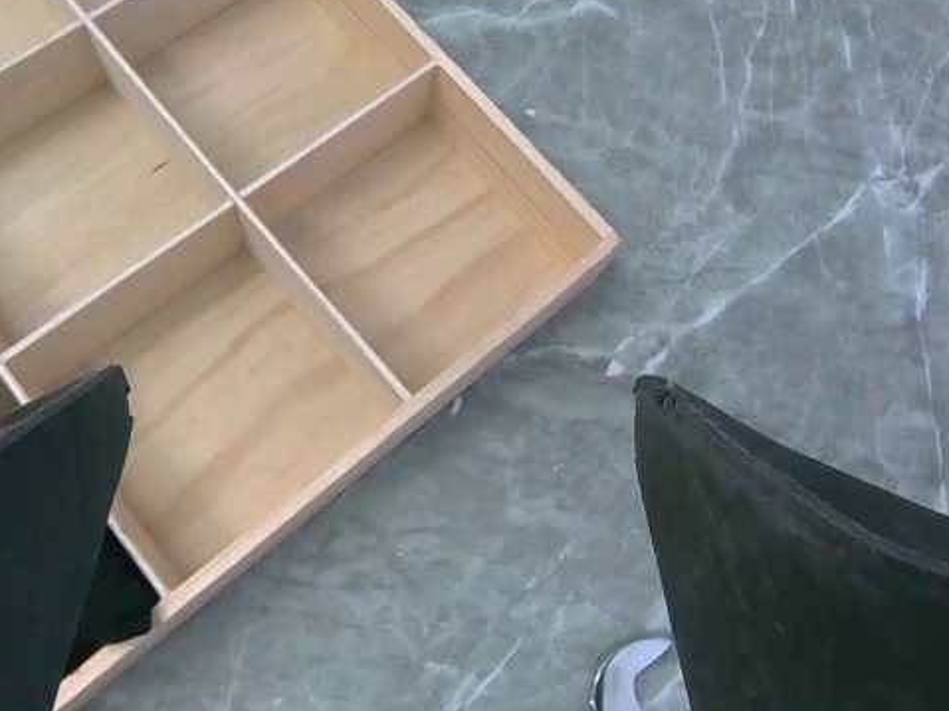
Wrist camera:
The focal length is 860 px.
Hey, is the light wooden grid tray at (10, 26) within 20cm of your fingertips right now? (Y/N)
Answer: N.
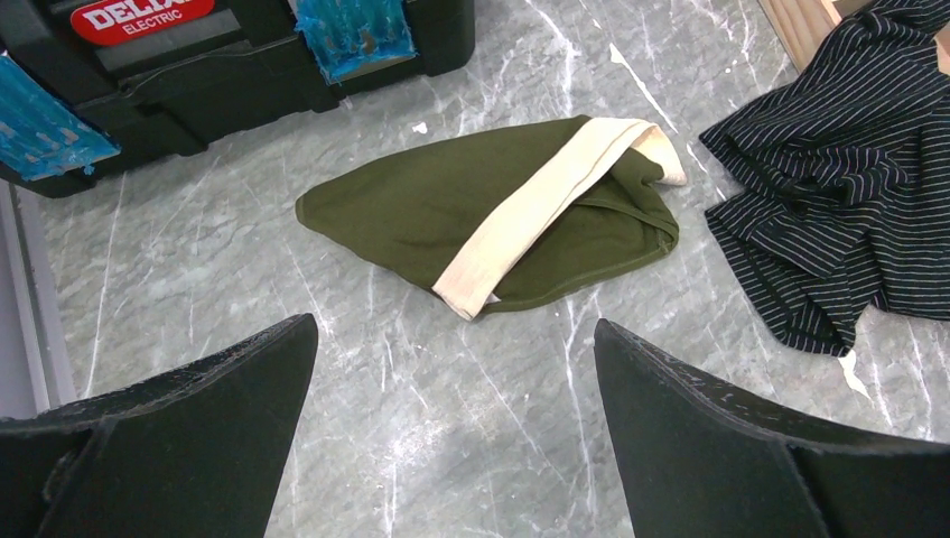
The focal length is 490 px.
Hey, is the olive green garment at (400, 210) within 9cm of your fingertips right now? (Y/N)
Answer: N.
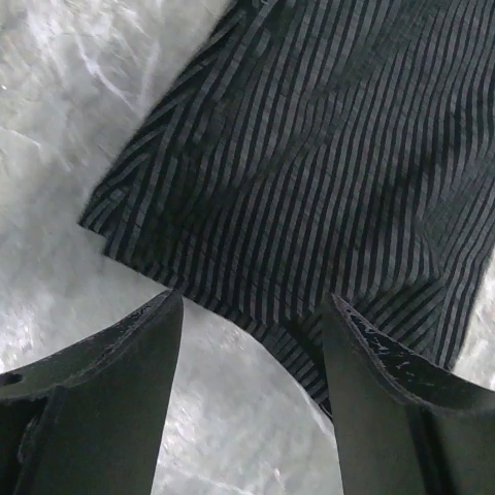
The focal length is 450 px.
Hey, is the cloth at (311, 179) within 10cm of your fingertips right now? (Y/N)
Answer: Y.
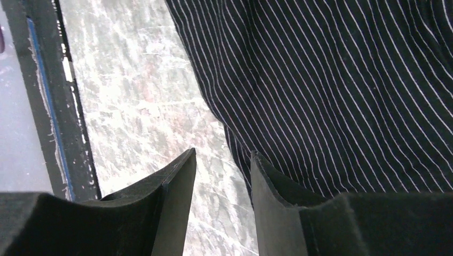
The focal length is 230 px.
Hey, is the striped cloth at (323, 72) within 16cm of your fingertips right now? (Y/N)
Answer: Y.
